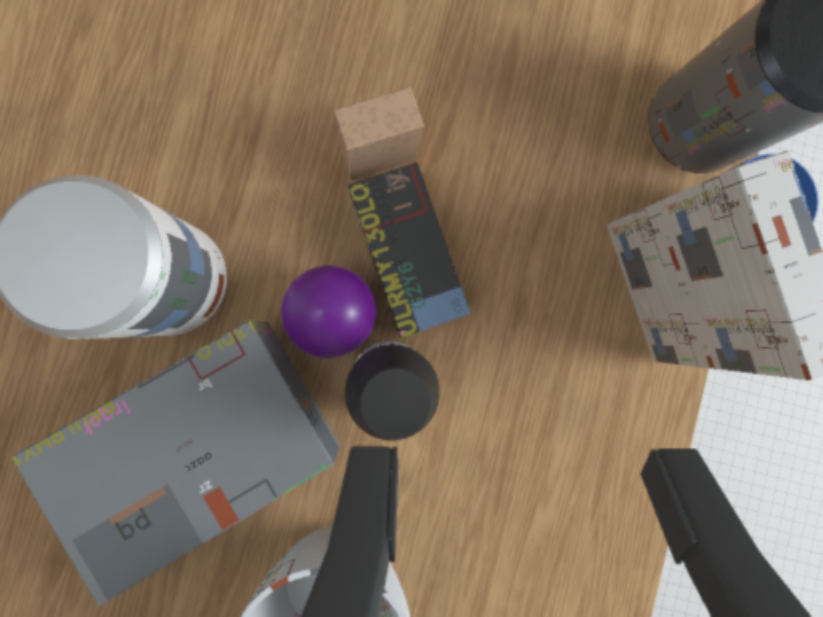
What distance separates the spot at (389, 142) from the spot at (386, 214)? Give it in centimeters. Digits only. 4.3
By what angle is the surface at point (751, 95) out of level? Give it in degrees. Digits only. 90
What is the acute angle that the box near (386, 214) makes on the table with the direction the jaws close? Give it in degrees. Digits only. 71
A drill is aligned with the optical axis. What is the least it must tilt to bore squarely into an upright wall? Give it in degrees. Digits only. 85
